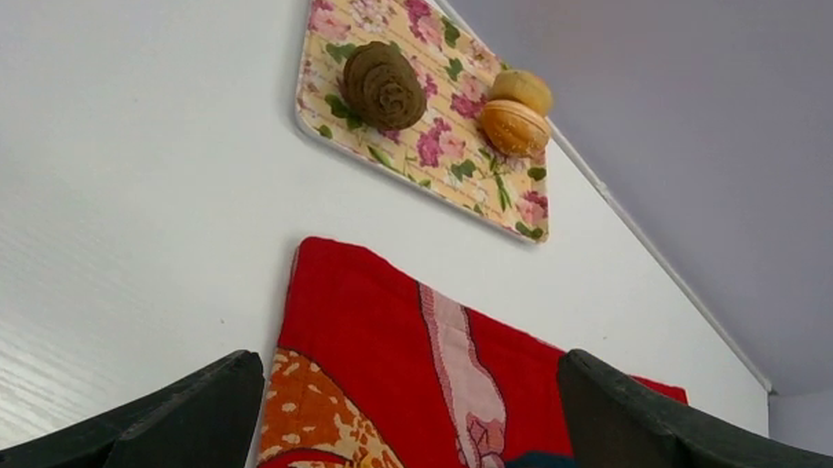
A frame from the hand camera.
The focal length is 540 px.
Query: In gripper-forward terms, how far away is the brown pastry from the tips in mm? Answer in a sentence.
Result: It's 301 mm.
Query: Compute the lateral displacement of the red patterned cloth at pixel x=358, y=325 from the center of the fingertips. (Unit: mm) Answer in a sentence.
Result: It's 45 mm left.
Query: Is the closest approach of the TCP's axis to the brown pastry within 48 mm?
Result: No.
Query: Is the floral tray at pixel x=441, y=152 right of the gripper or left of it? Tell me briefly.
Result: Looks like right.
